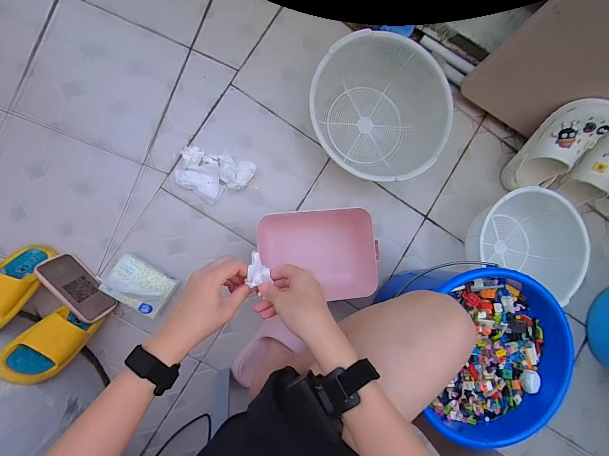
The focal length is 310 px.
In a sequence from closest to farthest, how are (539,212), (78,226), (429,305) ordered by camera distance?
(429,305) < (78,226) < (539,212)

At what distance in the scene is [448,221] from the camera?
0.855m

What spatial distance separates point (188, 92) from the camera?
0.751 m

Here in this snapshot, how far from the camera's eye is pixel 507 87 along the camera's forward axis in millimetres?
770

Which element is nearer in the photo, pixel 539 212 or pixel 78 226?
pixel 78 226

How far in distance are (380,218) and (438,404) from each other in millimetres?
435

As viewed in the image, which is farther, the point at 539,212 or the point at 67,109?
the point at 539,212

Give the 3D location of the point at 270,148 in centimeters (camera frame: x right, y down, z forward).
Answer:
(-8.5, -20.0, 77.4)

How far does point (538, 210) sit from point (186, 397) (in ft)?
3.324

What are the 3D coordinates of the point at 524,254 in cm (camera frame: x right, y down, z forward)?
(60.9, 7.3, 85.9)

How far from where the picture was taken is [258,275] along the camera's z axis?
41.8 centimetres

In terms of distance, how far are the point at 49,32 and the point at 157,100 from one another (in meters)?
0.277

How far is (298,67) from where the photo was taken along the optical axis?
0.784 meters

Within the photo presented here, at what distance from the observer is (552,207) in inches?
31.76

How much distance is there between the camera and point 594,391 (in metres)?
0.887

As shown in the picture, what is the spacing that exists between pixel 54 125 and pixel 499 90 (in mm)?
1075

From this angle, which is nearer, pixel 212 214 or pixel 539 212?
pixel 212 214

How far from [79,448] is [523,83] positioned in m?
1.032

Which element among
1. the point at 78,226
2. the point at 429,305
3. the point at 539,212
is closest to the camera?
the point at 429,305

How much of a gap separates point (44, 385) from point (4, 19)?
0.789m

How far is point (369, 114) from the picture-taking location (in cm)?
80.4

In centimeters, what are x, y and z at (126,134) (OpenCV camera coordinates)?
(-42.0, -22.0, 73.0)

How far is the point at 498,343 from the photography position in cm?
57.7
